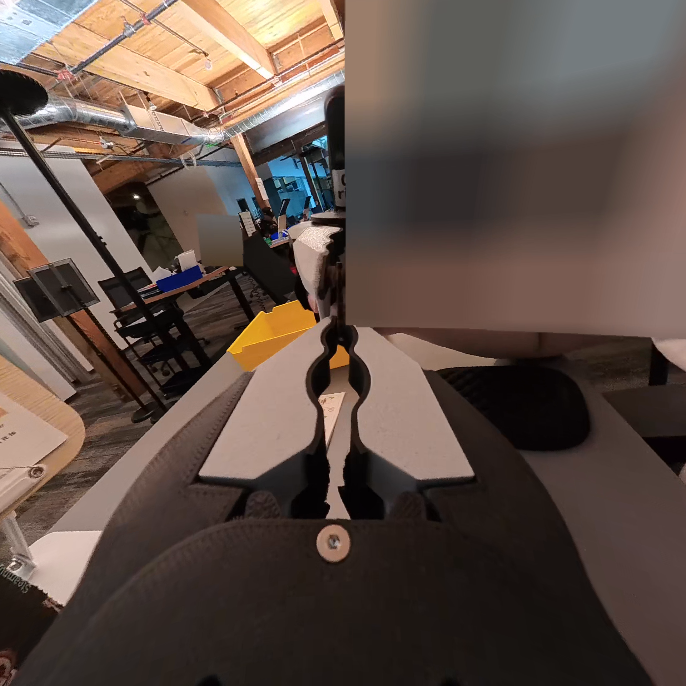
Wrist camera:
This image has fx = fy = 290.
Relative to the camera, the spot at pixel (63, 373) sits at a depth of 12.6 ft.
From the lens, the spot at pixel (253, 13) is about 12.1 ft away.
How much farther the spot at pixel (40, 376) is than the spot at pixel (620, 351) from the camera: 6.2 ft.
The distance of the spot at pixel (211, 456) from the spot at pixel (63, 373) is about 17.4 ft.
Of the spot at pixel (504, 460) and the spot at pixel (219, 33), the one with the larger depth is the spot at pixel (219, 33).
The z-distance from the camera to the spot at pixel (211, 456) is 0.2 ft.
